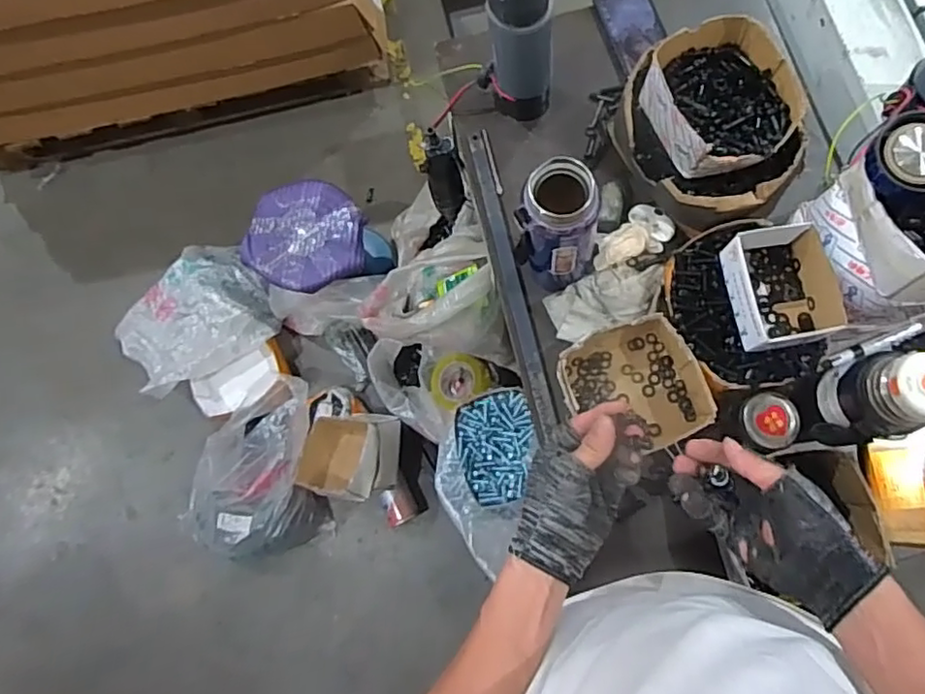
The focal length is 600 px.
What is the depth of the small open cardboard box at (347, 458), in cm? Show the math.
Edge pixels: (298, 462), (399, 461)
Physical size ≈ 19.8 cm
Apparent size = √((399 − 298)² + (462 − 461)²) = 101 px
Depth = focal length × physical size ÷ apparent size = 600 × 19.8 ÷ 101 = 117.6 cm
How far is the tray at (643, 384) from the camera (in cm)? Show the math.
Edge pixels: (574, 415), (695, 357)
Physical size ≈ 15.3 cm
Apparent size = √((695 − 574)² + (415 − 357)²) = 134 px
Depth = focal length × physical size ÷ apparent size = 600 × 15.3 ÷ 134 = 68.5 cm
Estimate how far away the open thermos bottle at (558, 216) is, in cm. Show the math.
Edge pixels: (566, 156), (548, 293)
Physical size ≈ 15.1 cm
Apparent size = √((566 − 548)² + (293 − 156)²) = 138 px
Depth = focal length × physical size ÷ apparent size = 600 × 15.1 ÷ 138 = 65.7 cm
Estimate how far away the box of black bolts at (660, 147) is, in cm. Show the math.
Edge pixels: (707, 20), (707, 229)
Physical size ≈ 25.3 cm
Apparent size = 229 − 20 = 209 px
Depth = focal length × physical size ÷ apparent size = 600 × 25.3 ÷ 209 = 72.6 cm
